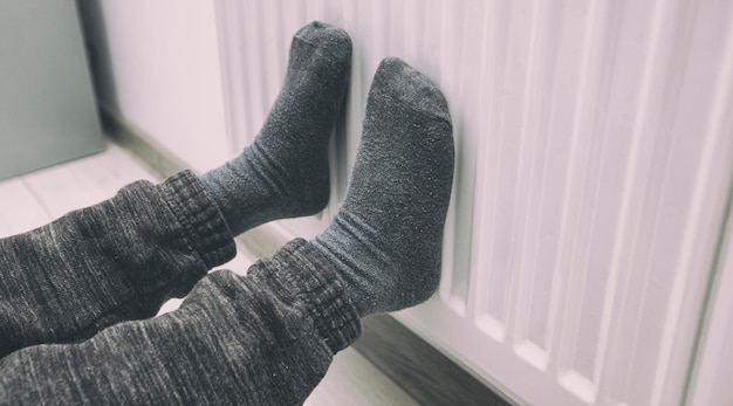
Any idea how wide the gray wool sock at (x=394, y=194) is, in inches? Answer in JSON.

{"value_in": 3.9}

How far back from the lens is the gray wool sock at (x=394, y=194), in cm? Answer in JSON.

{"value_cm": 115.4}

